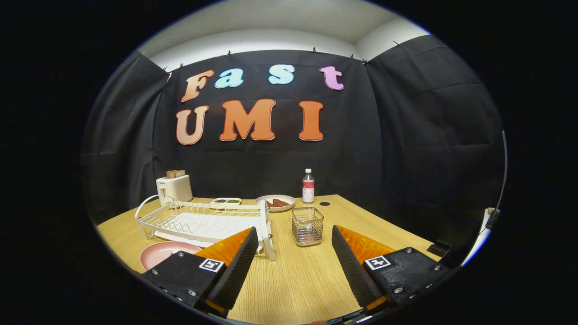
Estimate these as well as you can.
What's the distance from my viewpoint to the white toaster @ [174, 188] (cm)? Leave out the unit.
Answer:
50.7
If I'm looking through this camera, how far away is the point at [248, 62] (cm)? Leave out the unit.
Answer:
79.5
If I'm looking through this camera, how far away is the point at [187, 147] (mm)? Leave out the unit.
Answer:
803
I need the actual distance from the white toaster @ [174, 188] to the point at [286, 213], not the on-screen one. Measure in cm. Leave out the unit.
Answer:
53.1
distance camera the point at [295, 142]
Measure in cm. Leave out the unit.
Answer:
88.1
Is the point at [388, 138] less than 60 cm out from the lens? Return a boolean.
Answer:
false
